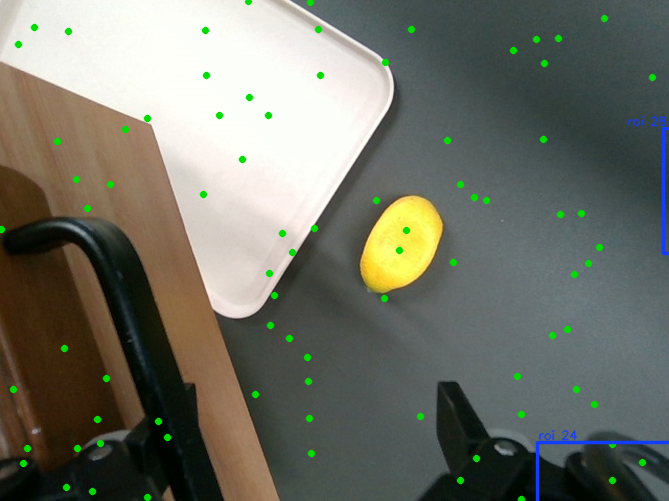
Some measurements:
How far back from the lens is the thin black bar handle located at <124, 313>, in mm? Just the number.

107

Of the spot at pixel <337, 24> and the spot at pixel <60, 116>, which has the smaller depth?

spot at pixel <60, 116>

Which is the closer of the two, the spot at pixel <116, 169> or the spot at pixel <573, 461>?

spot at pixel <573, 461>

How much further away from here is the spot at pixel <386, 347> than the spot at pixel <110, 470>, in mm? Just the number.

275

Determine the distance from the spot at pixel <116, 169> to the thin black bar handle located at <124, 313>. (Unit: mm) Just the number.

108

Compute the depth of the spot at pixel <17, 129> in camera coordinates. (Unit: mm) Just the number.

143

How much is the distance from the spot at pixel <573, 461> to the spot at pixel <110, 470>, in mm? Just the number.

105

